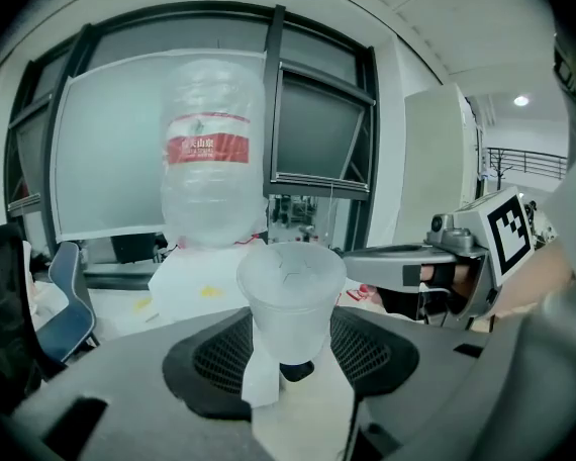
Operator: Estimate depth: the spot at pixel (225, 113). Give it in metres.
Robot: 0.250m
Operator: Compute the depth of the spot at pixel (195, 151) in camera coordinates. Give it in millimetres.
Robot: 250mm
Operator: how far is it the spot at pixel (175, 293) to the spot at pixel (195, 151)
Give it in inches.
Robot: 11.5in
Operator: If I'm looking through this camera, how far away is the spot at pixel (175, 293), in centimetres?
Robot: 26.4cm
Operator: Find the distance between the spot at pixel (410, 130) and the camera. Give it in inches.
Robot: 31.2in
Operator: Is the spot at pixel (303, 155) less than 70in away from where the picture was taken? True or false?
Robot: true
